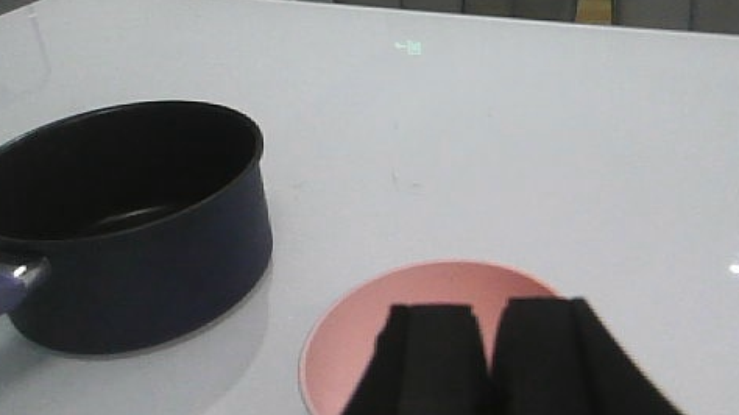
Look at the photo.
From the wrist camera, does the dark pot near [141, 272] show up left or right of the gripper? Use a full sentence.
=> From the hand's current position, the dark pot near [141, 272] is to the left.
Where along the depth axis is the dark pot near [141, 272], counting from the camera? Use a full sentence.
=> The dark pot near [141, 272] is at a depth of 16.3 in.
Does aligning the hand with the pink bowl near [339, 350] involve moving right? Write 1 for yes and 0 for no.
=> 0
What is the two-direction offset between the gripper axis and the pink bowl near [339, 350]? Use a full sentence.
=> To center the pink bowl near [339, 350] on the tool axis, the gripper moves 2.7 in left and 6.0 in down.
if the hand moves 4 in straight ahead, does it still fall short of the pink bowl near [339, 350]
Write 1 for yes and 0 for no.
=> 1
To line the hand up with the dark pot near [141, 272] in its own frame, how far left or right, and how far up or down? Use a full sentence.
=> To line the gripper up with the dark pot near [141, 272] in its own frame, it should move 7.1 in left and 5.3 in down.
